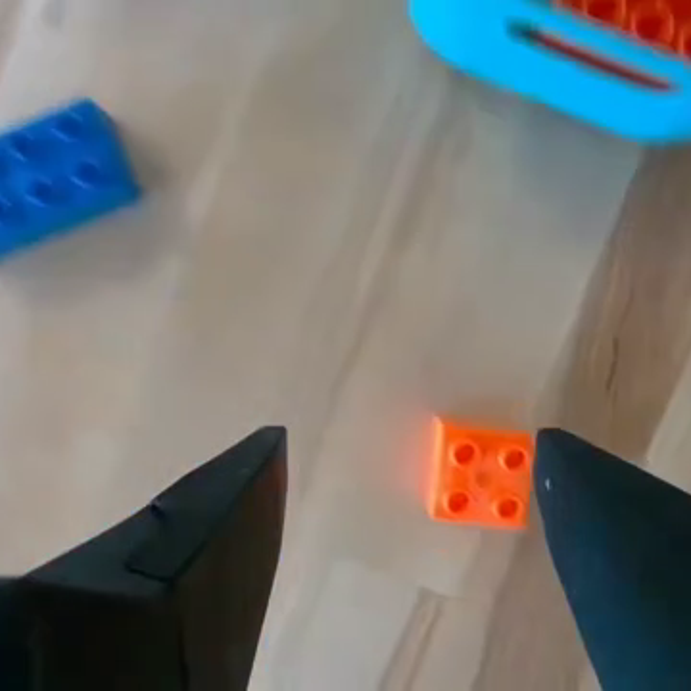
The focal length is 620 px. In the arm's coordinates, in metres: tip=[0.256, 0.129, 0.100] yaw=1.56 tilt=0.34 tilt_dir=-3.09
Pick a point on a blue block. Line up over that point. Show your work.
Blue block: pixel (25, 181)
Where the gripper would land: (403, 402)
Gap right in the picture ≈ -0.124 m
Gap up in the picture ≈ 0.074 m
Picture right, in the arm's axes = (cos(yaw), sin(yaw)) = (cos(1.56), sin(1.56)) = (0.011, 1.000)
Picture up, in the arm's axes = (-sin(yaw), cos(yaw)) = (-1.000, 0.011)
Move = gap right × picture right + gap up × picture up = -0.124 × (0.011, 1.000) + 0.074 × (-1.000, 0.011) = (-0.075, -0.123) m
New position = tip + move = (0.256, 0.129) + (-0.075, -0.123) = (0.181, 0.006) m
Length of the move = √((-0.075)² + (-0.123)²) = 0.144 m
Lined up before the move (within 0.02 m)? 0.144 ≥ 0.02, so no
